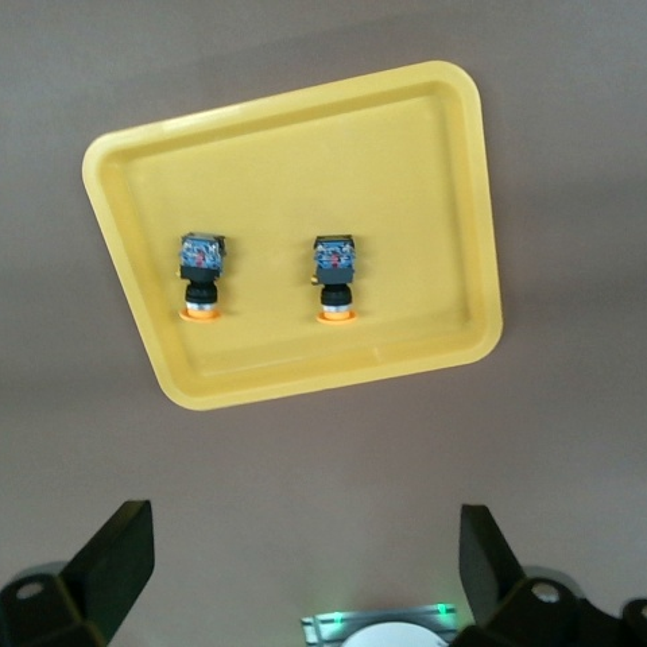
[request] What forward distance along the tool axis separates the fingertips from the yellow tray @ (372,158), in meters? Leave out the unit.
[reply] 0.312
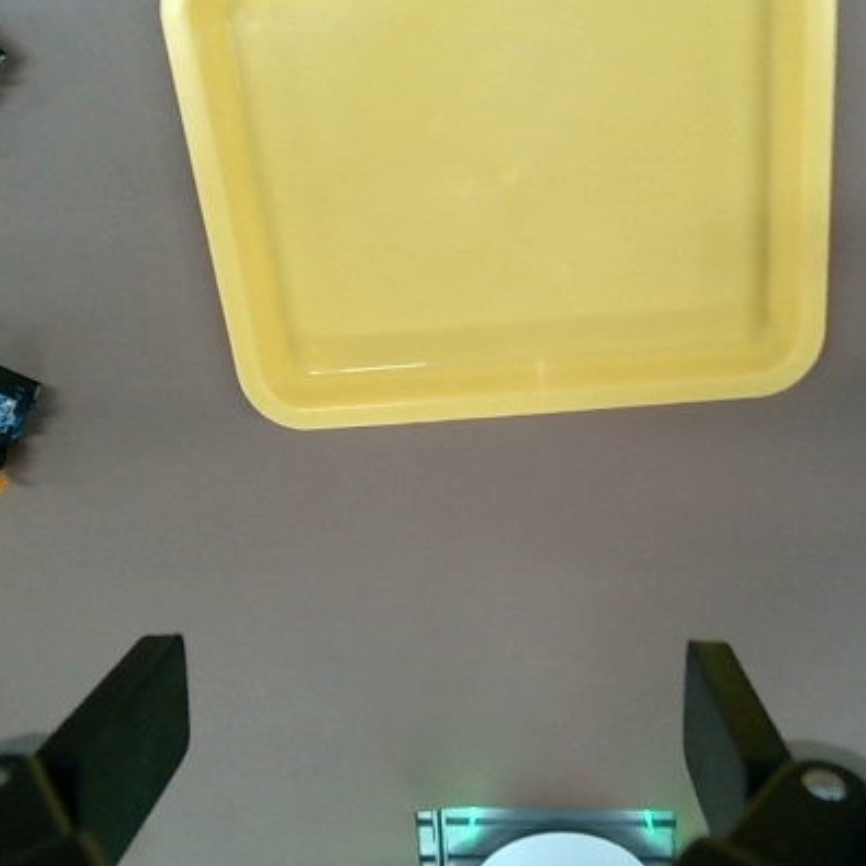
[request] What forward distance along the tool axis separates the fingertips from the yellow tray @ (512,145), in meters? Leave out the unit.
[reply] 0.318
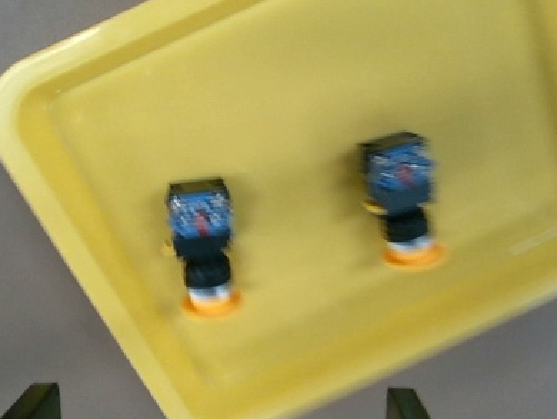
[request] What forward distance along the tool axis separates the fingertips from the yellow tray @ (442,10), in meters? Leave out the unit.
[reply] 0.170
